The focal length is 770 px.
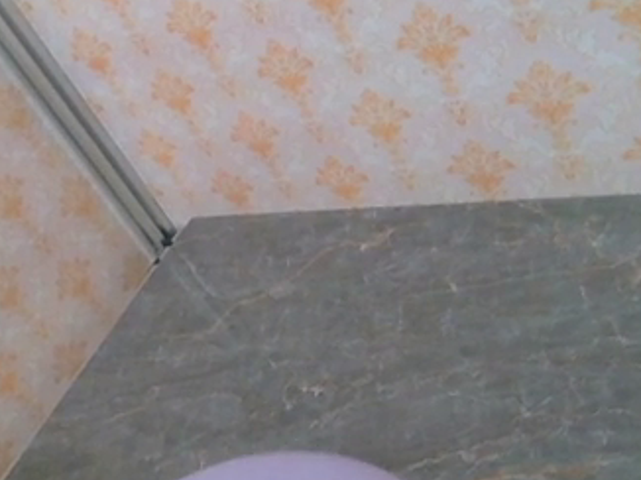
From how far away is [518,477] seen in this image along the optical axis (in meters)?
0.477

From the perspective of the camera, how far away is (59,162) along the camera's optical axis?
33.51 inches

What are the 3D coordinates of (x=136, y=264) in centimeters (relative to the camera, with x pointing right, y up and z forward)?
(-22.8, -3.1, 93.8)

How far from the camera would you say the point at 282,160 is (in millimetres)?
777

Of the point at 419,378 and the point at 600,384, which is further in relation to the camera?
the point at 419,378

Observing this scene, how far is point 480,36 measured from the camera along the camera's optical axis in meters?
0.589

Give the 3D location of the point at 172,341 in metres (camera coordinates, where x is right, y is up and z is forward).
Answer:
(-0.147, -0.100, 0.743)

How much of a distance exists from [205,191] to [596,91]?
0.439 meters

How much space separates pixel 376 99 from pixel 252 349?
0.240 m

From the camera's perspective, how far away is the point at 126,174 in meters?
0.894

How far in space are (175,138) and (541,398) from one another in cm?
48.3

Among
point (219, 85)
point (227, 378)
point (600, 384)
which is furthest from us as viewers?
point (219, 85)

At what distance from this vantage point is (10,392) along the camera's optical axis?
2.589 ft

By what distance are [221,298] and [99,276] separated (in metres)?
0.210

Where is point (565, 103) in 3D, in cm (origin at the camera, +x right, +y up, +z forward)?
(17.8, 9.9, 59.8)

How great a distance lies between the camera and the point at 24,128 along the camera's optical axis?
817 millimetres

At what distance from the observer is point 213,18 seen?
0.686 meters

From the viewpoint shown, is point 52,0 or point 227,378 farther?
point 52,0

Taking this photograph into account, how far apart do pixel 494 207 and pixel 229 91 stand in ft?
0.878

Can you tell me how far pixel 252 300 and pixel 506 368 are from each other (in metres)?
0.275

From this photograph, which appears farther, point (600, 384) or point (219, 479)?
point (600, 384)

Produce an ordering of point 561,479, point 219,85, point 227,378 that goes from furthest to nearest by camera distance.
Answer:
1. point 219,85
2. point 227,378
3. point 561,479

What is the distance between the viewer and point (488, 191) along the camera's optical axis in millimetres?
691
